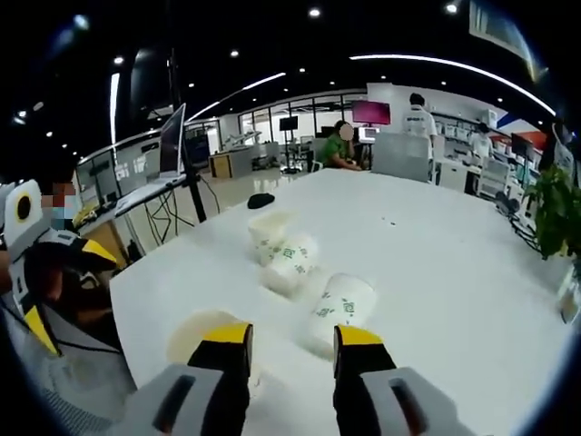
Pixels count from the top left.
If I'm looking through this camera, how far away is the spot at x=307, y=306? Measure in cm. Maybe 26.4 cm.
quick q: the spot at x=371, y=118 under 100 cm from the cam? no
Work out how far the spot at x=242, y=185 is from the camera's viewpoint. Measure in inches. Estimated at 152.2 in.
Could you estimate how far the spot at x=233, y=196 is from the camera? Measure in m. The depth is 3.256 m.
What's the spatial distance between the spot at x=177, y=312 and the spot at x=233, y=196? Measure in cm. That's roughly 320.8 cm.
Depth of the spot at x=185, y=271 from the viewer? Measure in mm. The depth is 359 mm.
